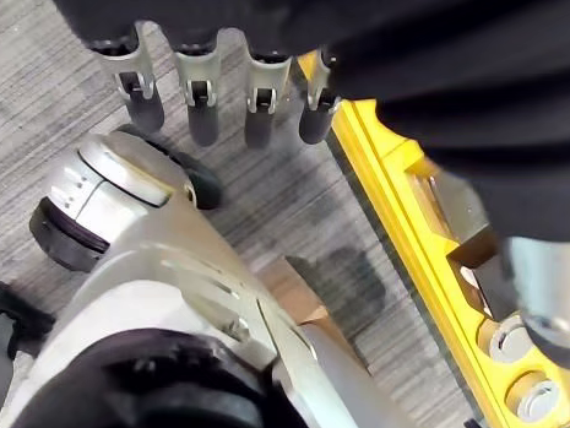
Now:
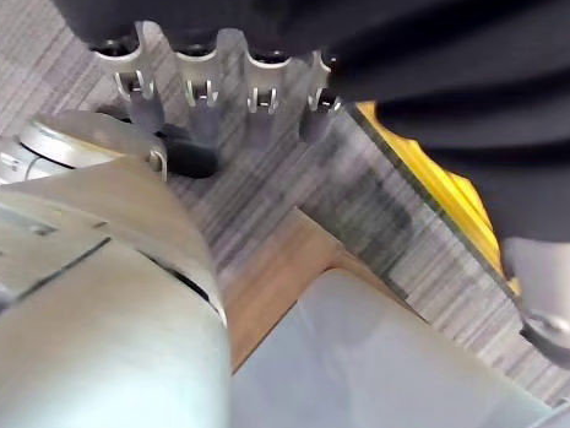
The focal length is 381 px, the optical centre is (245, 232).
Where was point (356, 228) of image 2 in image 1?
[334, 289]
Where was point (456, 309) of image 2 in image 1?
[411, 388]
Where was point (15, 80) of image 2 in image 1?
[51, 80]
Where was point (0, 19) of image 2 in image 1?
[54, 23]
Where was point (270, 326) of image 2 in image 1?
hidden
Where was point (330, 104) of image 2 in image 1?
on the gripper
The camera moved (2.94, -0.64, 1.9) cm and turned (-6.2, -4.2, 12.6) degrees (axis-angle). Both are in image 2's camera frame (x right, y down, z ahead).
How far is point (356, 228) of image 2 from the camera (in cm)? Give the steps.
In image 1: (334, 289)
Lens distortion: small
With the camera's turn undone = (334, 289) rotated by (6.2, 4.2, -12.6) degrees = (369, 224)
Shift in x = 369 - 356 = 13 px
Pixels from centre = 369 - 245 = 124 px
Depth = (focal length * move right - pixels from centre * move ahead) / shift = (381 * 2.94 - 124 * 1.9) / 13 = (1120.14 - 235.6) / 13 = 884.54 / 13 = 68.0 cm
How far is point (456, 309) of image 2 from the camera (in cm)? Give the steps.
In image 1: (411, 388)
Lens distortion: small
With the camera's turn undone = (411, 388) rotated by (6.2, 4.2, -12.6) degrees = (465, 304)
Shift in x = 465 - 456 = 9 px, too small to triangulate
Depth by eye ~ 79.3 cm
